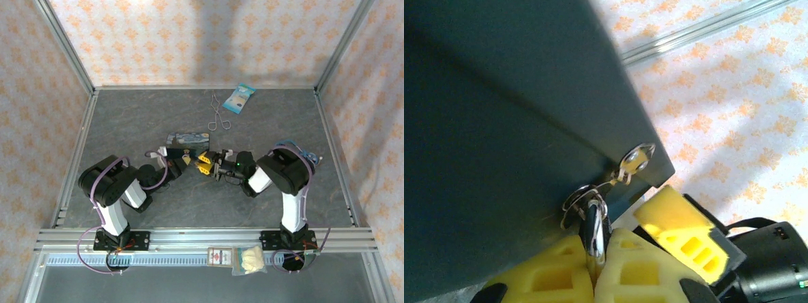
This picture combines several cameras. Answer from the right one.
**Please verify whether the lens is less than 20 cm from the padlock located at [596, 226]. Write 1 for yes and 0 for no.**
1

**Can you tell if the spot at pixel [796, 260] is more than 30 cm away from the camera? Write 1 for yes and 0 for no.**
0

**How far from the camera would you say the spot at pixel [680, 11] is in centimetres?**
72.0

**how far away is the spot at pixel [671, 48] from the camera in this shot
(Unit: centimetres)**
81.2

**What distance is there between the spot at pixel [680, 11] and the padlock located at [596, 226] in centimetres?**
78.7

